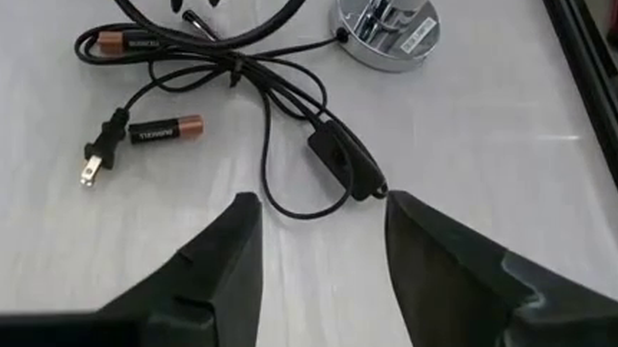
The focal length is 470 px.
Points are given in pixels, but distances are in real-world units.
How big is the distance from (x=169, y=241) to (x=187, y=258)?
0.241m

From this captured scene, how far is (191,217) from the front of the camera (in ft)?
1.019

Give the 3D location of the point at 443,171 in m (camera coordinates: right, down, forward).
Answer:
(0.107, -0.002, 0.382)

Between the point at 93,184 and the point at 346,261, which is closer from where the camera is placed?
the point at 93,184

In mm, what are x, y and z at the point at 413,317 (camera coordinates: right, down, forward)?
(20, 28, 94)

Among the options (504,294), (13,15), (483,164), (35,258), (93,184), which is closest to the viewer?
(504,294)

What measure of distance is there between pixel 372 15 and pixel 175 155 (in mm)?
199

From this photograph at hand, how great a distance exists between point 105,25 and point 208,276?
0.331 meters

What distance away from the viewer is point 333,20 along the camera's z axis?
1.317 ft

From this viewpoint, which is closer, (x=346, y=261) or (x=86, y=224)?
(x=86, y=224)

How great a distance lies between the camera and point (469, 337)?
7.4 centimetres

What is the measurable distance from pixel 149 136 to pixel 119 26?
9.7cm

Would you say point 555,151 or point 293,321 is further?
point 555,151

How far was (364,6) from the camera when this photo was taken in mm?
406

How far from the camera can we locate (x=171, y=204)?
1.017 feet

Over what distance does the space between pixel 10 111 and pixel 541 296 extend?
1.100 ft

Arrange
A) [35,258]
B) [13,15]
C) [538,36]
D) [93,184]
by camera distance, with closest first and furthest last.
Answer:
[35,258] → [93,184] → [13,15] → [538,36]

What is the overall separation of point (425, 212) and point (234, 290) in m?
0.044

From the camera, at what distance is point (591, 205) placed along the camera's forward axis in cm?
41.1

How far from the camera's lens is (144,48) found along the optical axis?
0.337 metres

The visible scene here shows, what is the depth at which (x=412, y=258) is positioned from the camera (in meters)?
0.093

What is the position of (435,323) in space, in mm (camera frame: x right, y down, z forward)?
(22, 26, 85)

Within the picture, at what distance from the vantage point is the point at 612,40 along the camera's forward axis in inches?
75.67
